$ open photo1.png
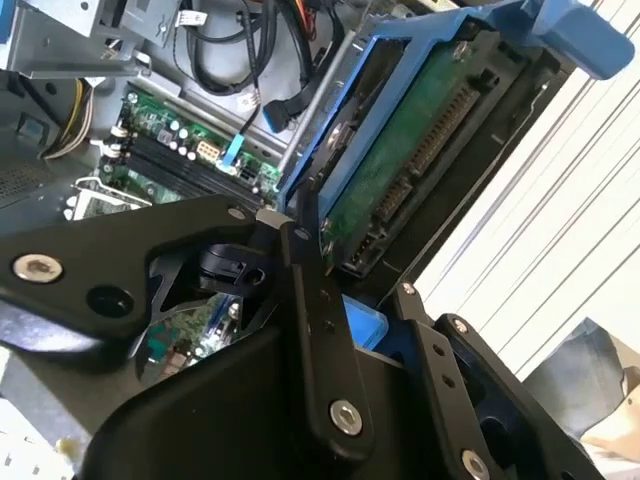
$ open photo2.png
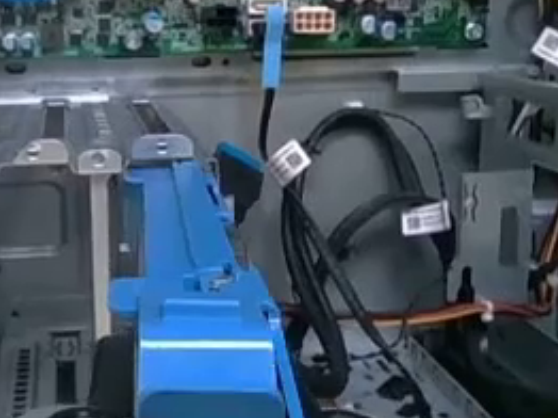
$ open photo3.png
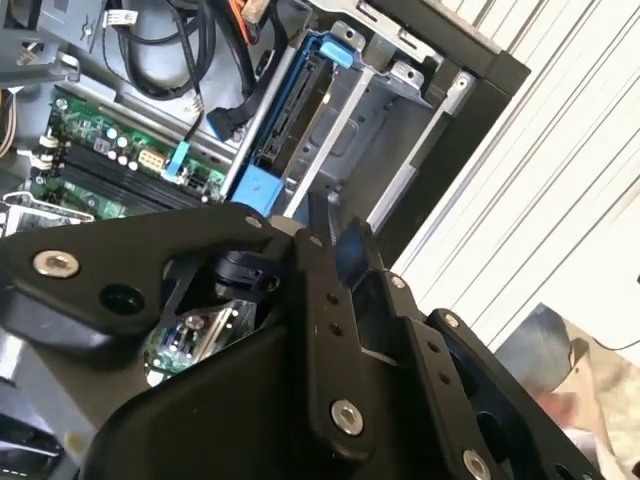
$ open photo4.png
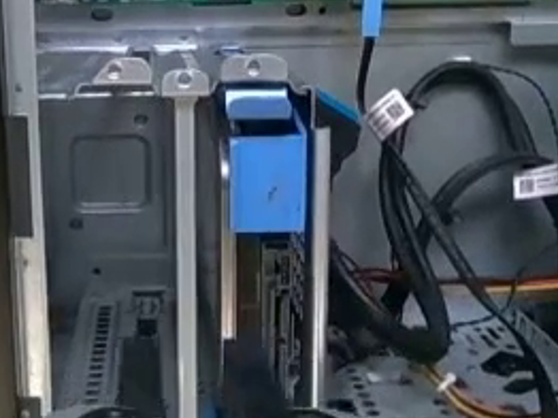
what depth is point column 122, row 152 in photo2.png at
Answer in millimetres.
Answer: Relative to the camera, point column 122, row 152 in photo2.png sits at a depth of 237 mm.
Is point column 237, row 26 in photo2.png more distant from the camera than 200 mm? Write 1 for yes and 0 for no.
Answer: 1
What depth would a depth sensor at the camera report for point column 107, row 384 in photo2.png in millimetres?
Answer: Seen from the camera, point column 107, row 384 in photo2.png lies at a depth of 135 mm.
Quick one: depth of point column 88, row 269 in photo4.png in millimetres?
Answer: The distance between the camera and point column 88, row 269 in photo4.png comes out to 384 mm.
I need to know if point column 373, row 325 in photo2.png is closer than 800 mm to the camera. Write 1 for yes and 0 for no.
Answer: 1
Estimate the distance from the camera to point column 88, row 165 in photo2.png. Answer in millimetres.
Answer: The scene depth at point column 88, row 165 in photo2.png is 230 mm.
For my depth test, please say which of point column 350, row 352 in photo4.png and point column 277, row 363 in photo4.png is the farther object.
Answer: Of the pair point column 350, row 352 in photo4.png and point column 277, row 363 in photo4.png, the one farther out is point column 350, row 352 in photo4.png.
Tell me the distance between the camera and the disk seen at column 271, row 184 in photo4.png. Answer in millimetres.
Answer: The distance between the lens and the disk seen at column 271, row 184 in photo4.png is 229 mm.
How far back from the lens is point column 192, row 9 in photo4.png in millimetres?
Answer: Seen from the camera, point column 192, row 9 in photo4.png lies at a depth of 359 mm.
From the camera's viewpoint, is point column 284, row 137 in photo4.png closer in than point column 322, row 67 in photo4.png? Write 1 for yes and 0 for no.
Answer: 1
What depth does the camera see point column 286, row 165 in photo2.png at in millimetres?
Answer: The distance between the lens and point column 286, row 165 in photo2.png is 366 mm.
